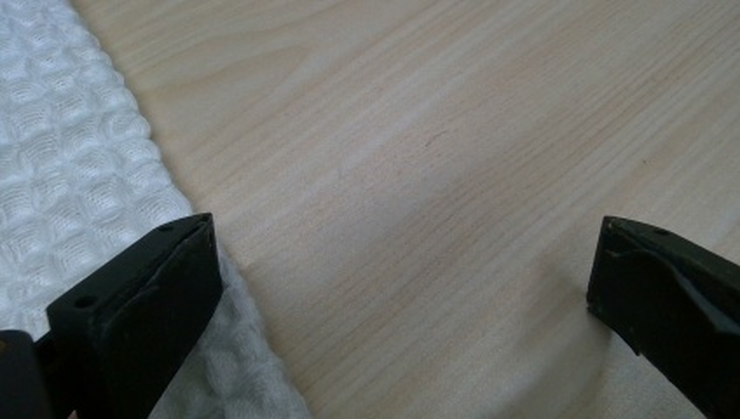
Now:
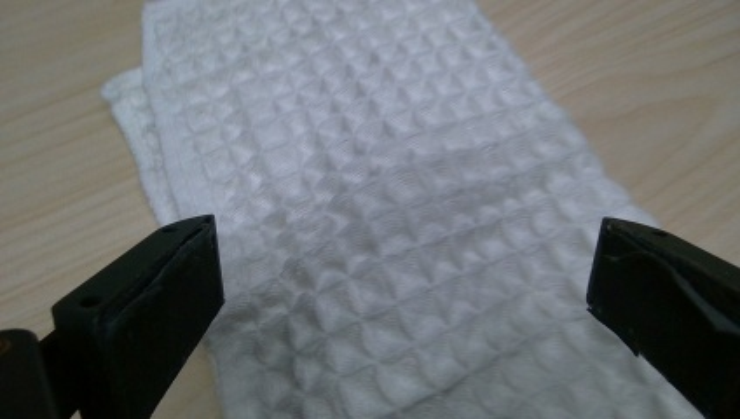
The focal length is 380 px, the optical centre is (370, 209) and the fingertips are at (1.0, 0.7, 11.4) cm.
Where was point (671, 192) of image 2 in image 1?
[237, 146]
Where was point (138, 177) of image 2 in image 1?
out of view
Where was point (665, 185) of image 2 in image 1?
[234, 140]
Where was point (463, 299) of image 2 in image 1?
out of view
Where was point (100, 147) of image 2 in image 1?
out of view
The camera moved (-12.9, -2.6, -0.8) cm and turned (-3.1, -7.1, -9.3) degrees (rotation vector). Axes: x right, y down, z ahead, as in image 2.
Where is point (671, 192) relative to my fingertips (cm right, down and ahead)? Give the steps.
In image 1: (237, 146)
Lens distortion: small
Without the rotation = (237, 146) rotated by (3.1, 7.1, 9.3) degrees = (300, 111)
Disparity in x = 300 - 671 = -371 px
Pixels from centre = 300 - 370 = -70 px
Depth = (focal length * move right - pixels from centre * move ahead) / disparity = (380 * (-12.9) - (-70) * (-0.8)) / (-371) = (-4902 - 56) / (-371) = -4958 / (-371) = 13.4 cm
Right of the camera = (x - centre x) * depth / focal length = (671 - 370) * 13.4 / 380 = 10.6 cm
Down from the camera = (y - centre y) * depth / focal length = (192 - 209) * 13.4 / 380 = -0.6 cm
From the fingertips = (right, down, depth) - fingertips = (10.6, -0.6, 13.4) - (1.0, 0.7, 11.4) = (9.6, -1.3, 2.0) cm
Between the fingers? no
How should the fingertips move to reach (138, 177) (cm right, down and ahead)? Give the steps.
In image 1: out of view, so can't triangulate
Depth ~ 14.7 cm
Right of the camera = (x - centre x) * depth / focal length = (138 - 370) * 14.7 / 380 = -9.0 cm
Down from the camera = (y - centre y) * depth / focal length = (177 - 209) * 14.7 / 380 = -1.2 cm
From the fingertips = (right, down, depth) - fingertips = (-9.0, -1.2, 14.7) - (1.0, 0.7, 11.4) = (-10.0, -1.9, 3.3) cm
Between the fingers? no
